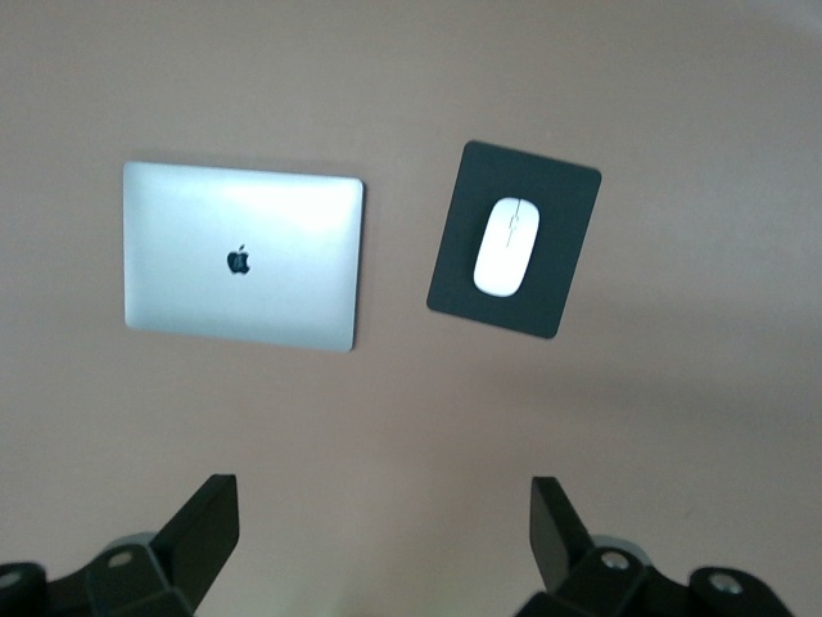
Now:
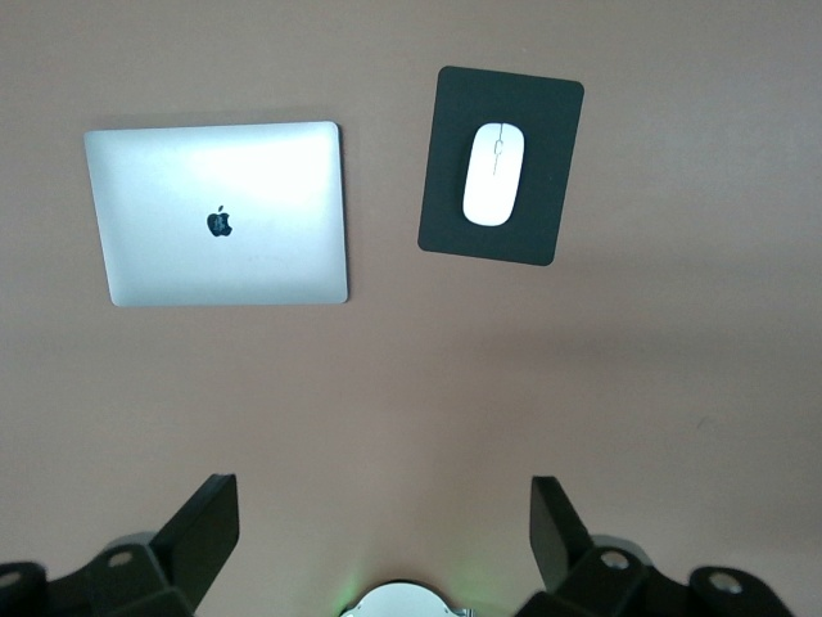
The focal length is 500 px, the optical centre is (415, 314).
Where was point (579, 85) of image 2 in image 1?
[598, 172]
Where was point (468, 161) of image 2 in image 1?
[483, 231]
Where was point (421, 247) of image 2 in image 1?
[430, 307]
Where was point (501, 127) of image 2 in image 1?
[518, 203]
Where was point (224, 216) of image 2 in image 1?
[243, 255]
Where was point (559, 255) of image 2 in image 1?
[564, 325]
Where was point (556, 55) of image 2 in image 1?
[578, 142]
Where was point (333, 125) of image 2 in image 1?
[358, 182]
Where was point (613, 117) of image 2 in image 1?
[627, 206]
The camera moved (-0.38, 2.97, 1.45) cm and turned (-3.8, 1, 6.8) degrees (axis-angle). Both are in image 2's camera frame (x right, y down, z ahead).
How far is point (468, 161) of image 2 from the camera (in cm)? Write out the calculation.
In image 1: (483, 231)
Lens distortion: small
Without the rotation = (483, 231) rotated by (3.8, -1, -6.8) degrees = (463, 190)
Shift in y = 190 - 161 = 29 px
Pixels from centre = 190 - 314 = -124 px
Depth = (focal length * move down - pixels from centre * move ahead) / shift = (500 * 2.97 - (-124) * 1.45) / 29 = (1485 - (-179.8)) / 29 = 1664.8 / 29 = 57.4 cm
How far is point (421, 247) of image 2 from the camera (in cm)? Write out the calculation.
In image 1: (430, 307)
Lens distortion: small
Without the rotation = (430, 307) rotated by (3.8, -1, -6.8) degrees = (418, 273)
Shift in y = 273 - 247 = 26 px
Pixels from centre = 273 - 314 = -41 px
Depth = (focal length * move down - pixels from centre * move ahead) / shift = (500 * 2.97 - (-41) * 1.45) / 26 = (1485 - (-59.45)) / 26 = 1544.45 / 26 = 59.4 cm
